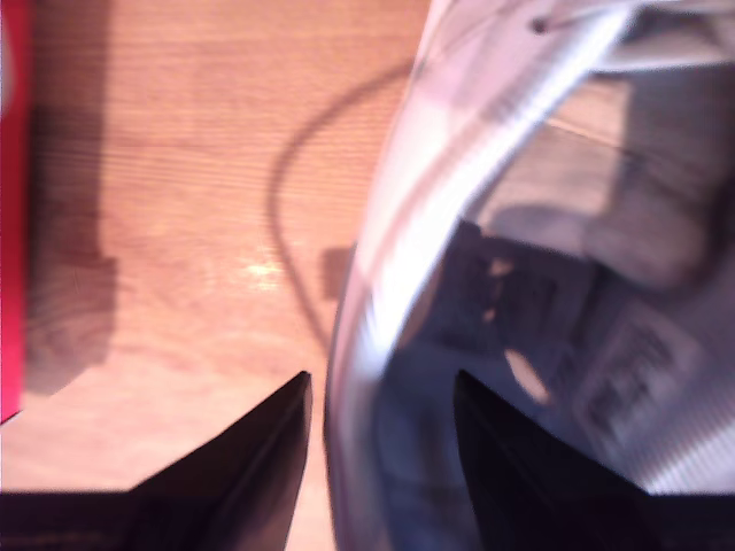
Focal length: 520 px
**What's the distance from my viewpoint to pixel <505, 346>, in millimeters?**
Estimated at 172 mm.

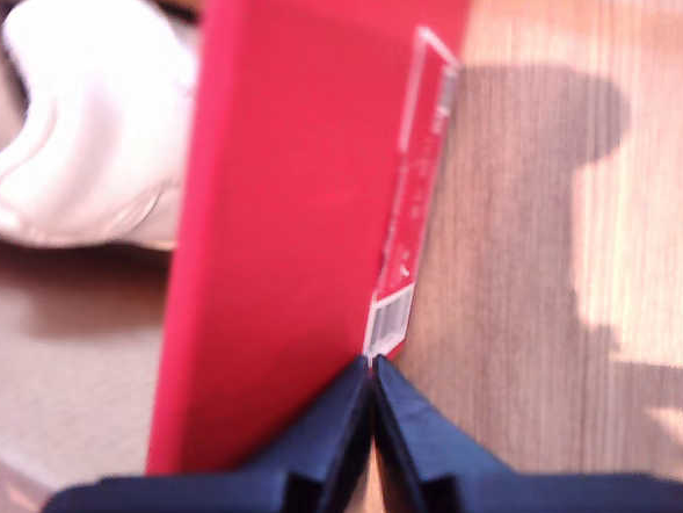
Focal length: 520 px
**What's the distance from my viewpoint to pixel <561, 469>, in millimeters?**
Estimated at 159 mm.

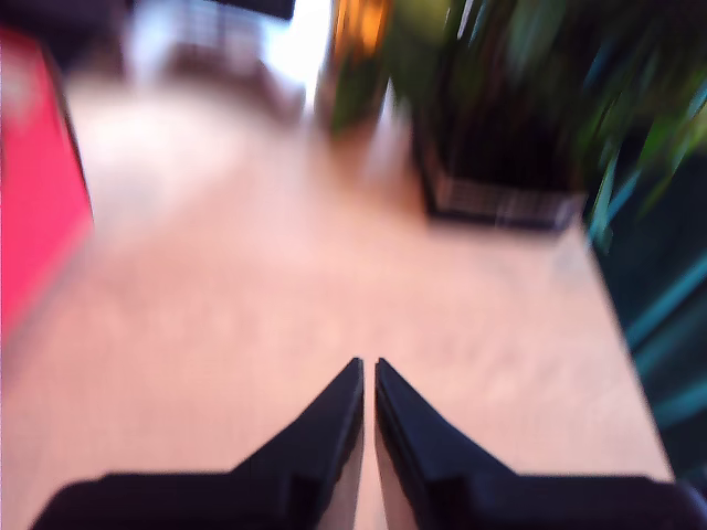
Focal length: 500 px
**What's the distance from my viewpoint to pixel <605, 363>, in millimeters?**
Estimated at 356 mm.

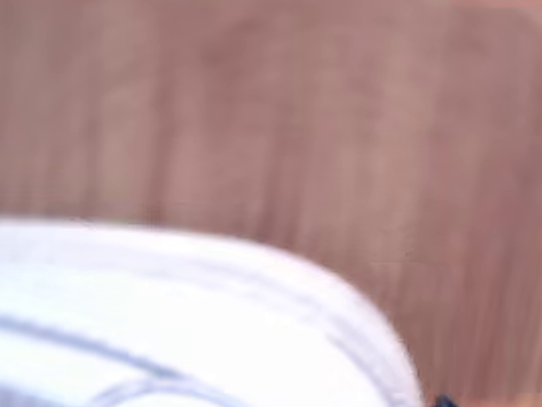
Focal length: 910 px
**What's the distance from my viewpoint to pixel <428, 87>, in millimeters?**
Estimated at 156 mm.

